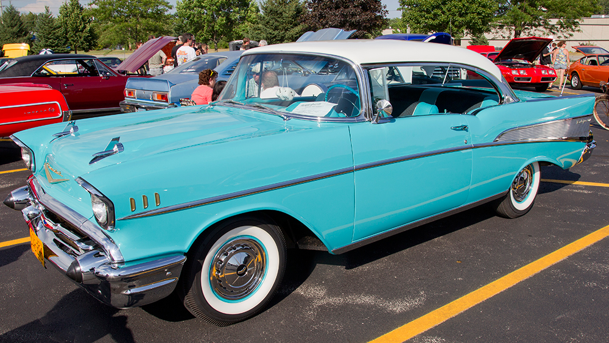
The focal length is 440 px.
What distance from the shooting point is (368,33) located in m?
33.2

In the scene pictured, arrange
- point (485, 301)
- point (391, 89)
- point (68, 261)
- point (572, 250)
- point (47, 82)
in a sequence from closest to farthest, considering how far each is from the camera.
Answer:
point (68, 261), point (485, 301), point (572, 250), point (391, 89), point (47, 82)

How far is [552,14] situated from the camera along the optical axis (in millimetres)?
35531

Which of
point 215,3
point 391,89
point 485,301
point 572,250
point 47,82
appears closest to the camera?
point 485,301

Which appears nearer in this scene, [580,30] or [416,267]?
[416,267]

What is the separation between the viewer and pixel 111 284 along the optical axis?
2115mm

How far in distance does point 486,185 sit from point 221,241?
2.37m

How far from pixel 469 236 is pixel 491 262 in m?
0.53

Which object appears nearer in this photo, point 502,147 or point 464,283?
point 464,283

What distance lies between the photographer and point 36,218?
2.78 meters

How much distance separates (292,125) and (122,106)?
631 cm

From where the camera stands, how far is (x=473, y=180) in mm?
3590

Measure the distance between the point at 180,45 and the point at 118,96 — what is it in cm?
247

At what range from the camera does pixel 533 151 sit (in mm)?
4047

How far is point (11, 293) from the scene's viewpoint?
2969 millimetres

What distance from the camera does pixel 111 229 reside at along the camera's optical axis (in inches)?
83.5

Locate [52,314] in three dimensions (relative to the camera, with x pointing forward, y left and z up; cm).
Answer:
(274, 156, -88)

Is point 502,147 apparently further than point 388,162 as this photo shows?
Yes

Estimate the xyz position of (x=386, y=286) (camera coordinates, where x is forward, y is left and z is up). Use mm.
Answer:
(3123, -578, -807)

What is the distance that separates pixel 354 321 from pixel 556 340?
115cm

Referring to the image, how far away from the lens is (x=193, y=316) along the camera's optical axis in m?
2.73

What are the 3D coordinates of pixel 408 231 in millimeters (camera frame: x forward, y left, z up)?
(4082, -962, -550)

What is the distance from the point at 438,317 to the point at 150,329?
1.74 meters
